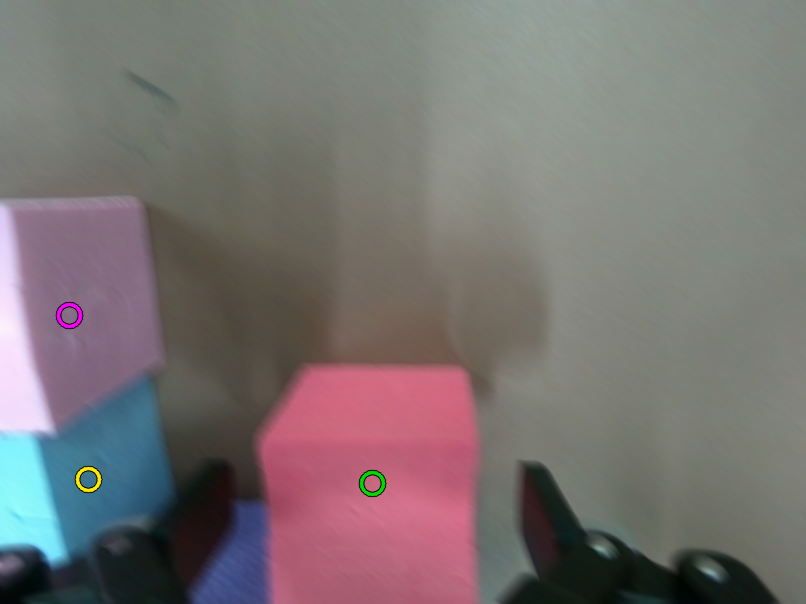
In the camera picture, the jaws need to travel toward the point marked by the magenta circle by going up.
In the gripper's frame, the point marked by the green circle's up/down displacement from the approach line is 18 millimetres up.
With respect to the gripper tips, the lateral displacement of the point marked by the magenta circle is 89 millimetres to the left.
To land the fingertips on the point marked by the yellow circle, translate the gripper 92 millimetres to the left, 8 millimetres up and 9 millimetres back.
